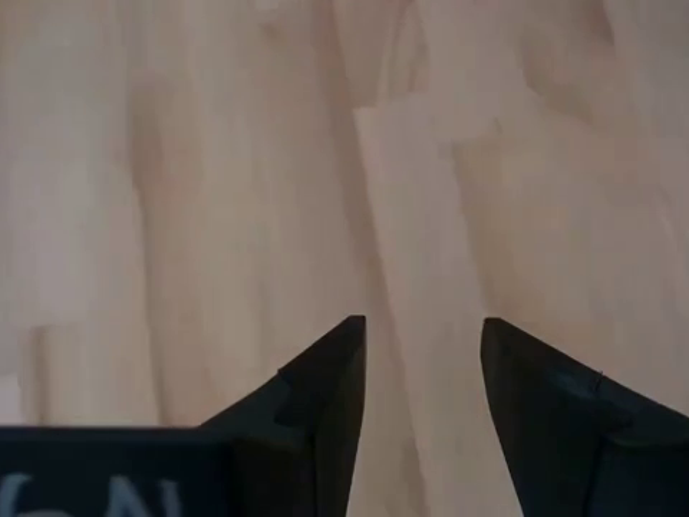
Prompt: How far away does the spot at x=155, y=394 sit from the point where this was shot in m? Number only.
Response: 0.27

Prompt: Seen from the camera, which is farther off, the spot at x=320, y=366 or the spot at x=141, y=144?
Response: spot at x=141, y=144

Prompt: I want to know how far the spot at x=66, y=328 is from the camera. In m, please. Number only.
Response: 0.29

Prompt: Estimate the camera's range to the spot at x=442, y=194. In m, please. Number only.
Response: 0.24

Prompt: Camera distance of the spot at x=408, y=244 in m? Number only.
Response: 0.24

